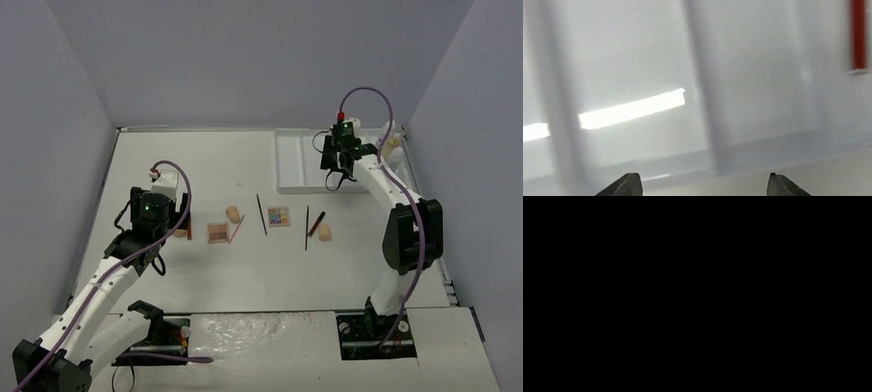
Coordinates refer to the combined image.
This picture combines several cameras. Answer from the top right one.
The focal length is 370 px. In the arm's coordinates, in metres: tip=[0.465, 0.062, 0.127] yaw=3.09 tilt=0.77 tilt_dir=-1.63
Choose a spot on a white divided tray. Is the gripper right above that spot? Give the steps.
White divided tray: pixel (688, 47)
Going straight down, the gripper lands at: (704, 145)
Offset right in the image ≈ -0.011 m
Offset up in the image ≈ 0.070 m
Image right, in the arm's axes = (cos(yaw), sin(yaw)) = (cos(3.09), sin(3.09)) = (-0.999, 0.052)
Image up, in the arm's axes = (-sin(yaw), cos(yaw)) = (-0.052, -0.999)
Move = offset right × image right + offset up × image up = -0.011 × (-0.999, 0.052) + 0.070 × (-0.052, -0.999) = (0.007, -0.071) m
Target = tip + move = (0.465, 0.062) + (0.007, -0.071) = (0.472, -0.009) m
Length of the move = √(0.007² + (-0.071)²) = 0.071 m
Lined up (within 0.02 m)? 0.071 ≥ 0.02, so no
